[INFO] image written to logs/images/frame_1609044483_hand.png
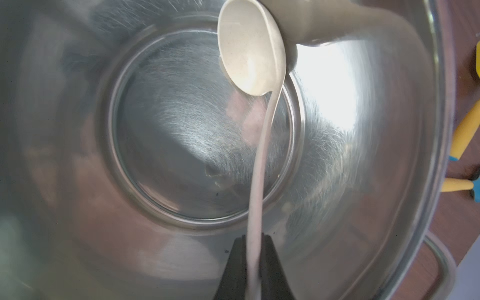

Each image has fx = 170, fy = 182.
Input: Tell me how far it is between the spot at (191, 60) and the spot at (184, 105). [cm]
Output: 3.8 centimeters.
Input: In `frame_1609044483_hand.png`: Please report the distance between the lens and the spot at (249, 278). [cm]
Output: 7.1 centimeters.
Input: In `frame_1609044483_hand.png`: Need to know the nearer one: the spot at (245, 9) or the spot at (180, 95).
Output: The spot at (245, 9).
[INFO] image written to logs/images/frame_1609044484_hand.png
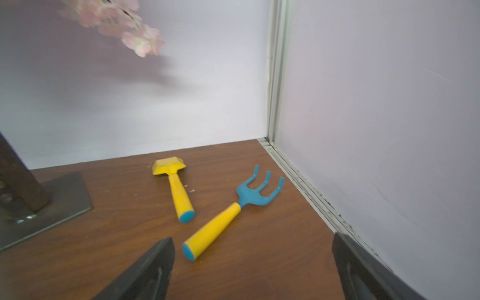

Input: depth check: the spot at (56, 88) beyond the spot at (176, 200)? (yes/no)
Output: Yes.
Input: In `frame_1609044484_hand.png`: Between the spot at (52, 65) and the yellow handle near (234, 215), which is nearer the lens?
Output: The yellow handle near (234, 215).
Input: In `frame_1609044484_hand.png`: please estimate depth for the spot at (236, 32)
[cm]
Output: 42.8 centimeters.
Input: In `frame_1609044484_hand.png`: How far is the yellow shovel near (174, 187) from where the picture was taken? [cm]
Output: 33.0 centimeters.
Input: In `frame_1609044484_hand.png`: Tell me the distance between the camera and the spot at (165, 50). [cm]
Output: 39.6 centimeters.
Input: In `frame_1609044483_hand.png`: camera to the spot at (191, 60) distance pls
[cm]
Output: 15.3 centimeters.
